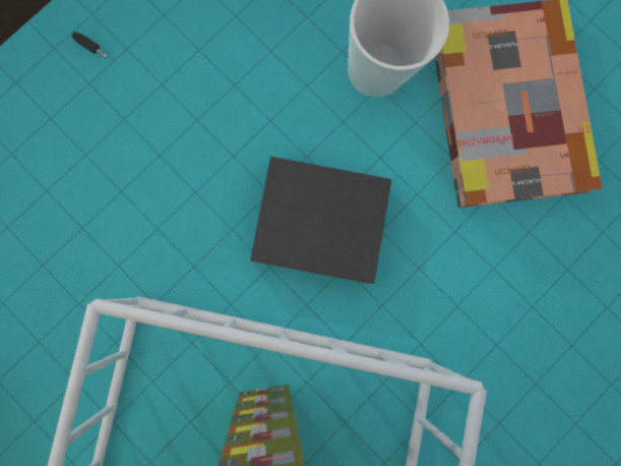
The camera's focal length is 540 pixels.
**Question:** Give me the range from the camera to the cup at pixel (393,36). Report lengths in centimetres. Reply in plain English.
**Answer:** In camera coordinates, the cup at pixel (393,36) has a depth of 54 centimetres.

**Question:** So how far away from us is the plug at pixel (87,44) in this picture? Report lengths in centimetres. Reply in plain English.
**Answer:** The distance from the camera to the plug at pixel (87,44) is 53 centimetres.

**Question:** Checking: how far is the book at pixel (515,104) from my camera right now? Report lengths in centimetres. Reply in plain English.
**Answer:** The distance between the lens and the book at pixel (515,104) is 54 centimetres.

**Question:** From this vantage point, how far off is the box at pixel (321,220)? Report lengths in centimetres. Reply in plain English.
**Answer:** By my estimate, the box at pixel (321,220) is 51 centimetres from the camera.

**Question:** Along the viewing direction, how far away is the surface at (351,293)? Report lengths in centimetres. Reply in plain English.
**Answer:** The estimated depth of the surface at (351,293) from the camera is 53 centimetres.

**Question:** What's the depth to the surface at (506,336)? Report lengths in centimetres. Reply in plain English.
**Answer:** Seen from the camera, the surface at (506,336) lies at a depth of 54 centimetres.

